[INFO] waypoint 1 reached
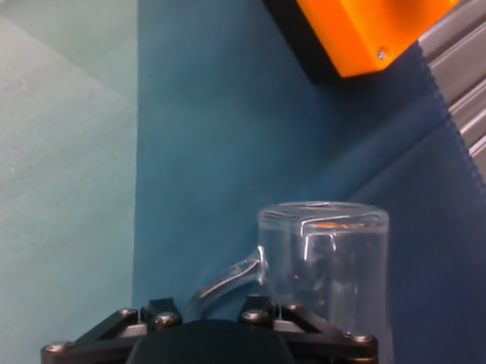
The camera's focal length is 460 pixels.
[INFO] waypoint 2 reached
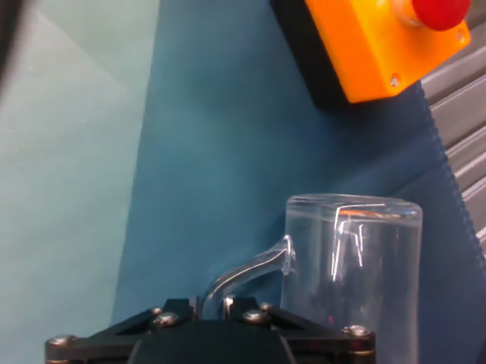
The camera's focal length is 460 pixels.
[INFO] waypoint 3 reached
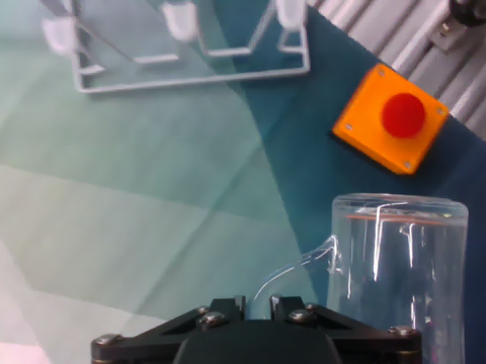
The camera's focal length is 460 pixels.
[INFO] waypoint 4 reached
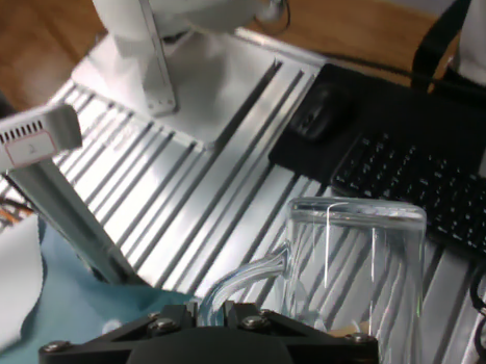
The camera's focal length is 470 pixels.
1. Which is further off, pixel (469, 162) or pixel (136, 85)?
Pixel (136, 85).
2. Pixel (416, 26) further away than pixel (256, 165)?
Yep.
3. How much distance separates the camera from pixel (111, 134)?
Roughly 0.715 m.
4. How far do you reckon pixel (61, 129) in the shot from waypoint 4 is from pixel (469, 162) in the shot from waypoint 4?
Roughly 0.560 m.
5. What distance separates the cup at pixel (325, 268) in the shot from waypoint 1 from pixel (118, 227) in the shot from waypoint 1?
Roughly 0.125 m.
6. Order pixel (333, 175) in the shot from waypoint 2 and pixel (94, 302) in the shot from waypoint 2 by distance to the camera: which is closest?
Pixel (94, 302) in the shot from waypoint 2.
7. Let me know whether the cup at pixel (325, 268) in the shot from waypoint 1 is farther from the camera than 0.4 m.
Nope.
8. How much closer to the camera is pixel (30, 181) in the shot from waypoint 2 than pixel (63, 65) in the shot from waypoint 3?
0.277 m.
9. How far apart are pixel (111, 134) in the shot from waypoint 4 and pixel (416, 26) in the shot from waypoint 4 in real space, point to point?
Roughly 1.689 m.
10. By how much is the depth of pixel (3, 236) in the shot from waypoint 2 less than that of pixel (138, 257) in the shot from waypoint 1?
0.045 m.
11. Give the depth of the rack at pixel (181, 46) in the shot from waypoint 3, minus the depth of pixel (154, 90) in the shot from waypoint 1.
0.237 m.
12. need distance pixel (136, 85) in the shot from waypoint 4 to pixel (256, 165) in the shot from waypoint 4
Roughly 0.247 m.
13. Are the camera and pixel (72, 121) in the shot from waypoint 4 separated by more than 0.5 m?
Nope.
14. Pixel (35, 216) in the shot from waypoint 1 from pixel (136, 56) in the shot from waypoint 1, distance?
Roughly 0.104 m.
